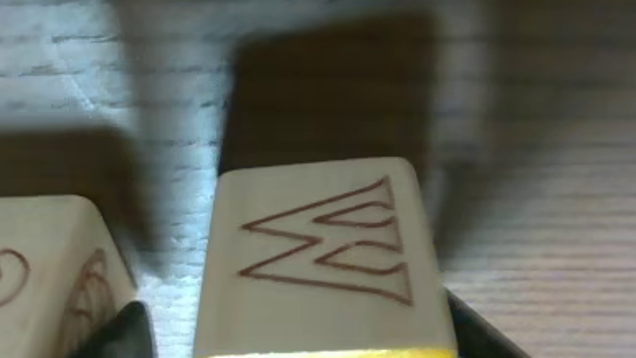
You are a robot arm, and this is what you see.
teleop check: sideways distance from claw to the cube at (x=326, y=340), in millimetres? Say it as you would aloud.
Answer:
Right seven millimetres
